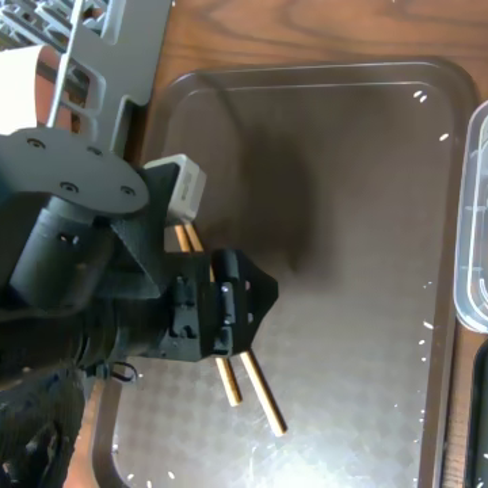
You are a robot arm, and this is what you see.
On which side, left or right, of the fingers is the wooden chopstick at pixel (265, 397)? left
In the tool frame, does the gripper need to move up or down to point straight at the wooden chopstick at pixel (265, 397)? down
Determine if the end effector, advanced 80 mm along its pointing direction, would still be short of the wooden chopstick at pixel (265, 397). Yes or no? yes
